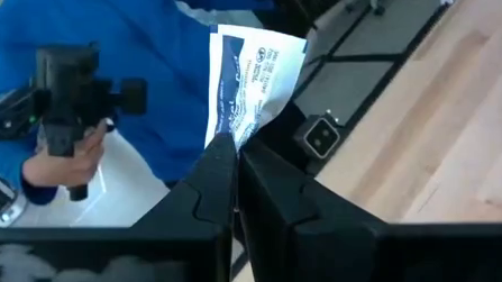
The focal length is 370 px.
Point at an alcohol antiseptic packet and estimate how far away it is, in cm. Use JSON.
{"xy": [255, 54], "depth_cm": 9.9}
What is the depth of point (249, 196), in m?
0.089
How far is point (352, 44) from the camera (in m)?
2.426
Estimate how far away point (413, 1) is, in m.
2.260
